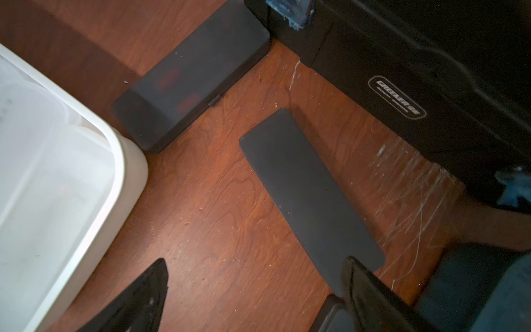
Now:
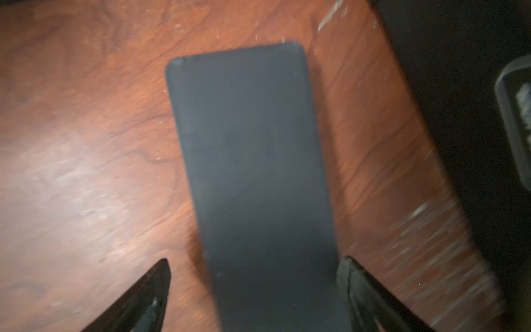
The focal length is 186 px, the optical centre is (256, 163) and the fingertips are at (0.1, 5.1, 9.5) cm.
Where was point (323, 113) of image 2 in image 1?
[308, 125]
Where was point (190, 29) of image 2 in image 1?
[235, 119]
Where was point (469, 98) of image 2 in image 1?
[366, 93]
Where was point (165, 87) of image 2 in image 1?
[234, 148]
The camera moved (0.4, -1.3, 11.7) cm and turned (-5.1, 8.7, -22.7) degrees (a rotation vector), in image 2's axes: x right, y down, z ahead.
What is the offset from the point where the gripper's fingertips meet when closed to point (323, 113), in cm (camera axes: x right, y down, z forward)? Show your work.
Match in image 1: (308, 125)
Lens distortion: small
Corrected for the turn = (308, 125) rotated by (5.1, -8.7, 22.7) degrees = (293, 127)
Shift in x = 293 - 323 = -30 px
Pixels from centre = 293 - 256 = 37 px
Depth = (focal length * move right - pixels from centre * move ahead) / shift = (186 * 0.4 - 37 * 11.7) / (-30) = (74.4 - 432.9) / (-30) = -358.5 / (-30) = 11.9 cm
Right of the camera ≈ 4.3 cm
Down from the camera ≈ -3.0 cm
Offset = (right, down, depth) - fingertips = (4.3, -3.0, 11.9) - (0.1, 5.1, 9.5) = (4.2, -8.1, 2.4) cm
Between the fingers? no
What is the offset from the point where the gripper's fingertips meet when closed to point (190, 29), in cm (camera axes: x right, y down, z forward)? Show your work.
Match in image 1: (235, 119)
Lens distortion: small
Corrected for the turn = (235, 119) rotated by (5.1, -8.7, 22.7) degrees = (229, 90)
Shift in y = 90 - 29 = 61 px
Pixels from centre = 90 - 163 = -73 px
Depth = (focal length * move down - pixels from centre * move ahead) / shift = (186 * (-1.3) - (-73) * 11.7) / 61 = (-241.8 - (-854.1)) / 61 = 612.3 / 61 = 10.0 cm
Right of the camera ≈ -3.5 cm
Down from the camera ≈ -6.7 cm
Offset = (right, down, depth) - fingertips = (-3.5, -6.7, 10.0) - (0.1, 5.1, 9.5) = (-3.6, -11.8, 0.5) cm
Between the fingers? no
